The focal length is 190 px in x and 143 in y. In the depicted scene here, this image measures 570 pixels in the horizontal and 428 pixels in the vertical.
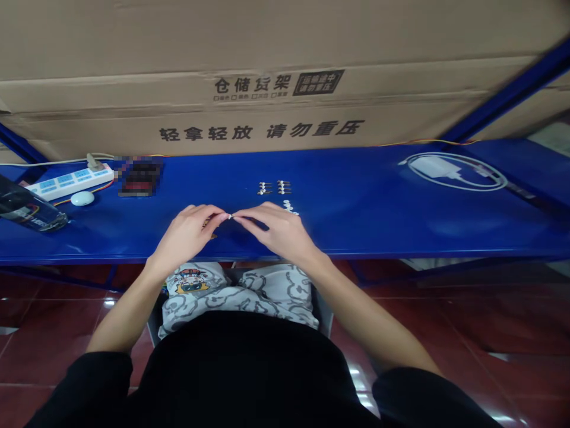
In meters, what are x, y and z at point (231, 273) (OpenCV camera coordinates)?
(-0.171, 0.265, 0.618)

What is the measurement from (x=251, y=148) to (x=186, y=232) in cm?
40.3

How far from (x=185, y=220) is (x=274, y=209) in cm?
13.4

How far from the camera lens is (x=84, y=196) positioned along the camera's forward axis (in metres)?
0.290

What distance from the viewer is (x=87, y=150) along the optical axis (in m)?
0.353

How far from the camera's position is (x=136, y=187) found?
1.203 feet

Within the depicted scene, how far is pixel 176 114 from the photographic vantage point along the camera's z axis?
359 mm

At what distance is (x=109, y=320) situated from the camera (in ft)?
0.657

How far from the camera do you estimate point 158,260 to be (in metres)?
0.219

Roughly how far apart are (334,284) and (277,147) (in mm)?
454

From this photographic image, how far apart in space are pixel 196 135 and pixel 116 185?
262mm

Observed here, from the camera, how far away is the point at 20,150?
27.0cm

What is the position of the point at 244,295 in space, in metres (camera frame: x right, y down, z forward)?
(-0.096, 0.268, 0.471)

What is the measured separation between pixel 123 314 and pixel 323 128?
655mm

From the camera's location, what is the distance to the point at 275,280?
531mm

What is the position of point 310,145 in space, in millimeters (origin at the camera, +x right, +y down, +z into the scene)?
(59, -246, 585)

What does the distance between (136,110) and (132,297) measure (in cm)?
47.6

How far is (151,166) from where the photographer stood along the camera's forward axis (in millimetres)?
436
